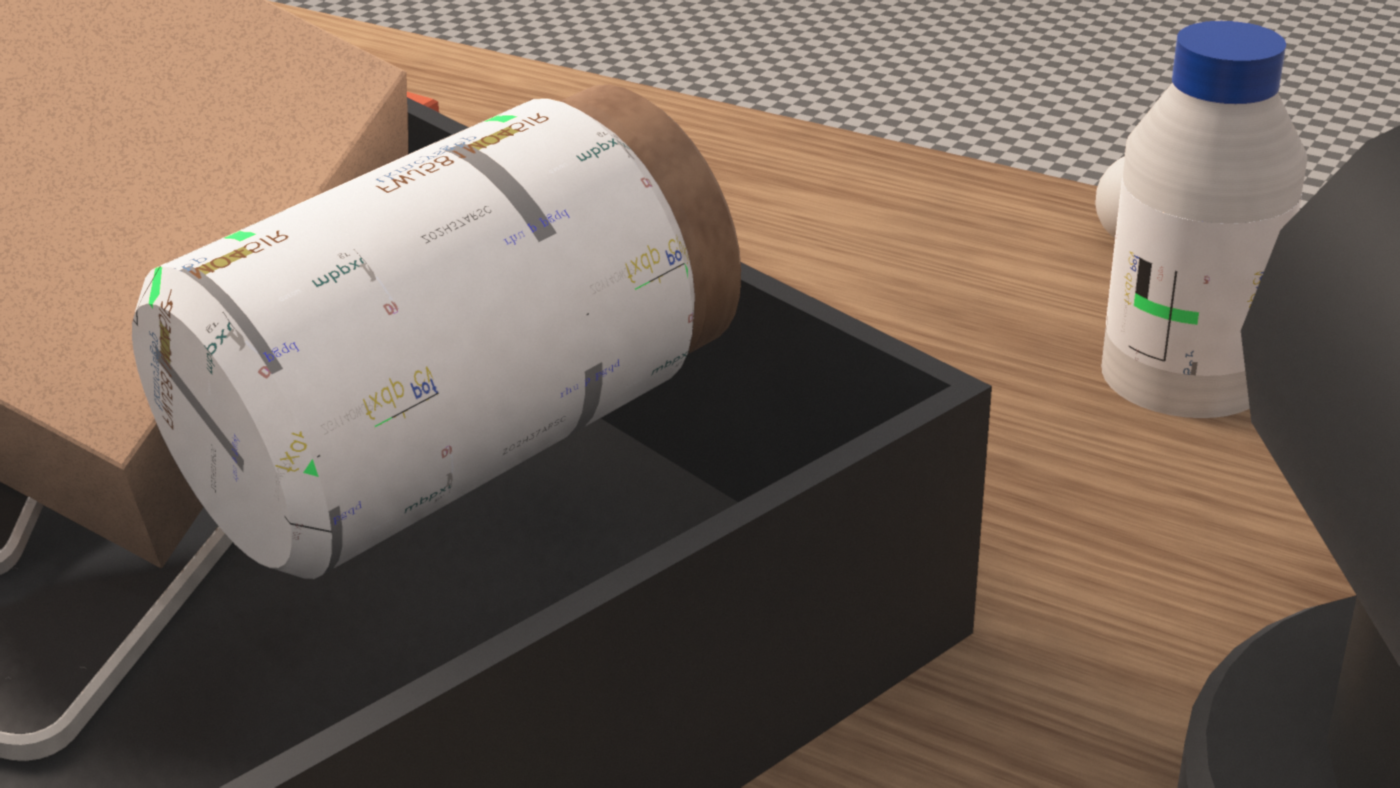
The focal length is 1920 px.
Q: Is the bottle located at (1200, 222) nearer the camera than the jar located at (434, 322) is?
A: No.
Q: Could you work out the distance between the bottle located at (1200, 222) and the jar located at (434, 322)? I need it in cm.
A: Approximately 24.5 cm.
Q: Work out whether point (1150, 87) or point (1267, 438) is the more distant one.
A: Point (1150, 87).
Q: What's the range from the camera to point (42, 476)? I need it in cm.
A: Approximately 48.2 cm.
